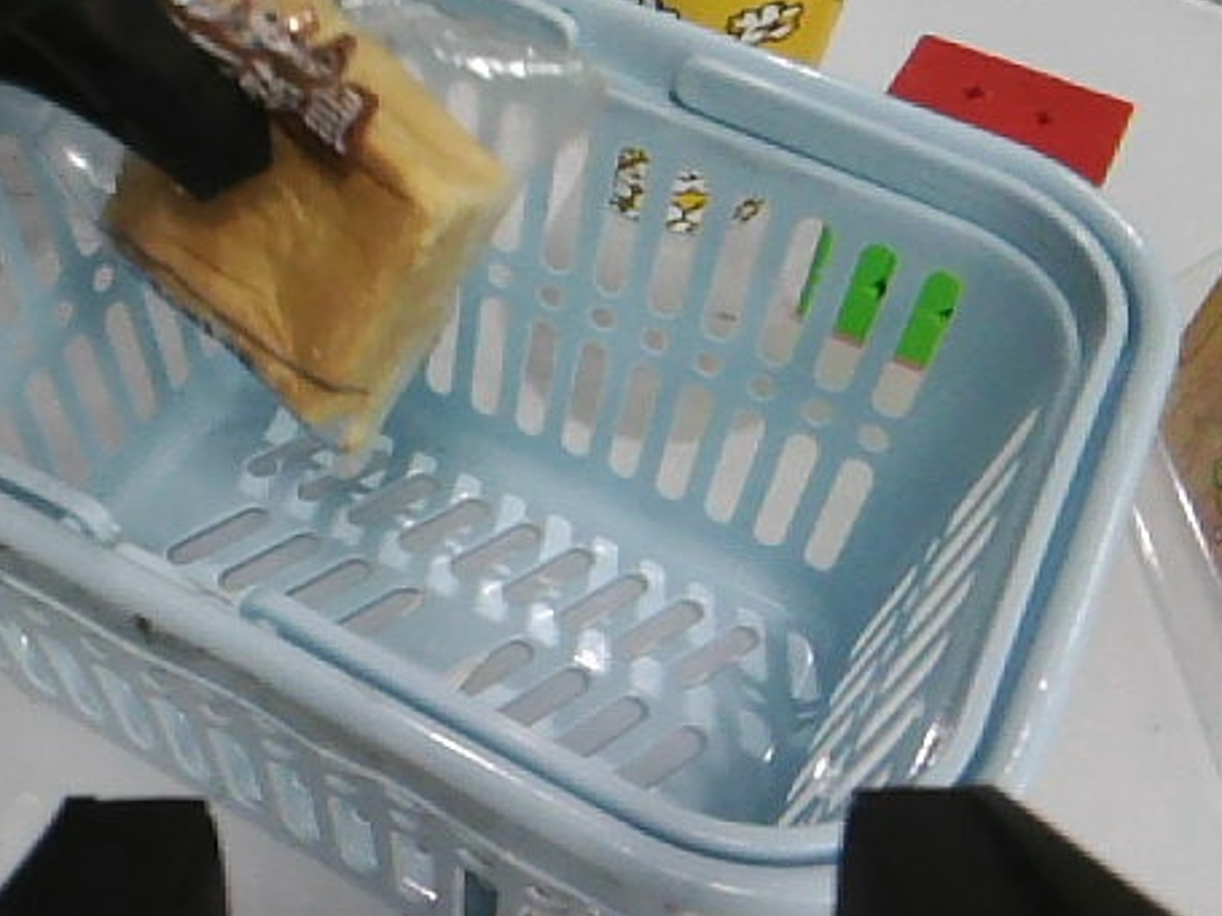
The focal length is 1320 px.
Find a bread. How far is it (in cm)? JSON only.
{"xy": [329, 261], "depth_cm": 30.3}
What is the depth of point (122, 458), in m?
0.470
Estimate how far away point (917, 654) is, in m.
0.321
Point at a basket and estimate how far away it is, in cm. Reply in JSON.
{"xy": [721, 538], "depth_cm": 46.8}
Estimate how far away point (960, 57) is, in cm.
53.2
